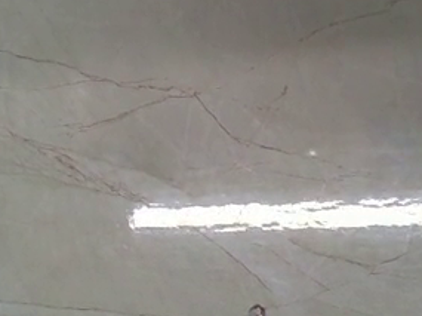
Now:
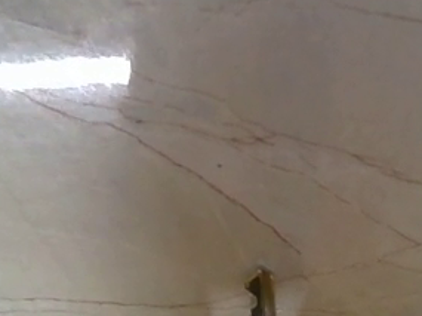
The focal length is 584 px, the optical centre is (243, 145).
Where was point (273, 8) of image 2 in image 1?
[245, 171]
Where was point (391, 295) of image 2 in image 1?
out of view
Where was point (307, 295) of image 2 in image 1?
out of view
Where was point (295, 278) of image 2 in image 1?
[271, 307]
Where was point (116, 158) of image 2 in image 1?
[184, 236]
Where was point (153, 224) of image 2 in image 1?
[201, 272]
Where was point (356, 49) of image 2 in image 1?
[280, 189]
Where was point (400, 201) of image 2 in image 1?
[313, 263]
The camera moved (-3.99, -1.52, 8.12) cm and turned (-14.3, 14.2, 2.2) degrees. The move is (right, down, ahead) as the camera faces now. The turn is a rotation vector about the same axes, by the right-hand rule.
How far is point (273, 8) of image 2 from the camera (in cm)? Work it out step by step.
Match in image 1: (245, 171)
Lens distortion: small
Without the rotation = (245, 171) rotated by (14.3, -14.2, -2.2) degrees = (93, 24)
Disparity in x = 93 - 273 = -180 px
Pixels from centre = 93 - 243 = -150 px
Depth = (focal length * move right - pixels from centre * move ahead) / disparity = (584 * (-3.99) - (-150) * 8.12) / (-180) = (-2330.16 - (-1218)) / (-180) = -1112.16 / (-180) = 6.2 cm
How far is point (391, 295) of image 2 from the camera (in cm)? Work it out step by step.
Match in image 1: out of view, so can't triangulate
Estimated depth: about 8.4 cm
